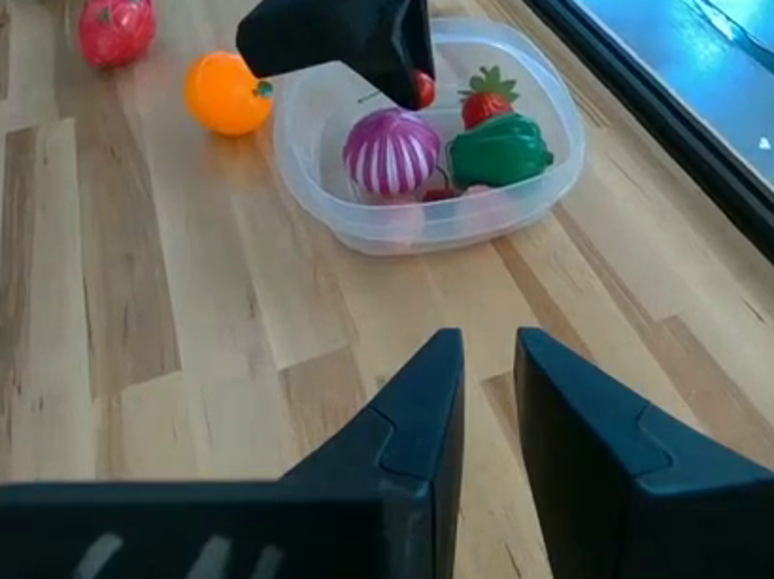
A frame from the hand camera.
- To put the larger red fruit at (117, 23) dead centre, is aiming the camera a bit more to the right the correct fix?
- No.
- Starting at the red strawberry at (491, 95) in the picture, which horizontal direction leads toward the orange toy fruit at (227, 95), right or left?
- Left.
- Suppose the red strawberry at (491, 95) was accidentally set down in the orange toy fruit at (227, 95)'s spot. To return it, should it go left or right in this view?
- Right.
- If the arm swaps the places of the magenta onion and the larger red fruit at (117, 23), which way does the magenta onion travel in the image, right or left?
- Left.
